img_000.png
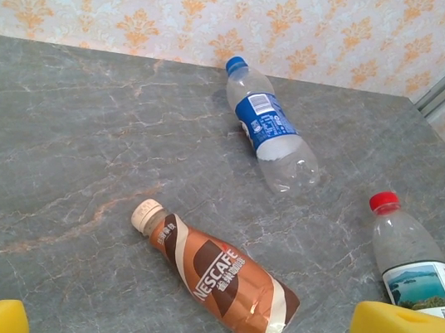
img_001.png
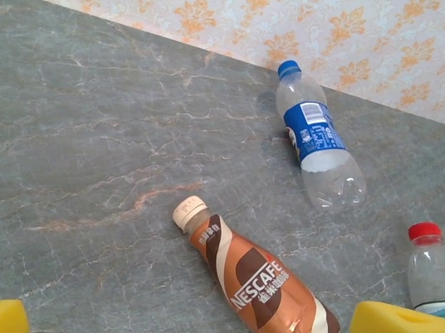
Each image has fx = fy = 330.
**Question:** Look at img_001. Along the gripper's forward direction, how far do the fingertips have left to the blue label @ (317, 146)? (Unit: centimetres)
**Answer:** The forward distance from the fingertips along the gripper's pointing direction to the blue label @ (317, 146) is 30.3 centimeters.

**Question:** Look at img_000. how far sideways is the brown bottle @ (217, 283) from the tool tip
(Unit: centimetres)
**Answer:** Seen from the wrist camera, the brown bottle @ (217, 283) is offset from the fingertips by 2.4 centimeters to the right.

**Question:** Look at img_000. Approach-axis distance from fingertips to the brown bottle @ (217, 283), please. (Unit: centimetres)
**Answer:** Projected onto the approach axis, the distance from the fingertips to the brown bottle @ (217, 283) comes to 13.7 centimeters.

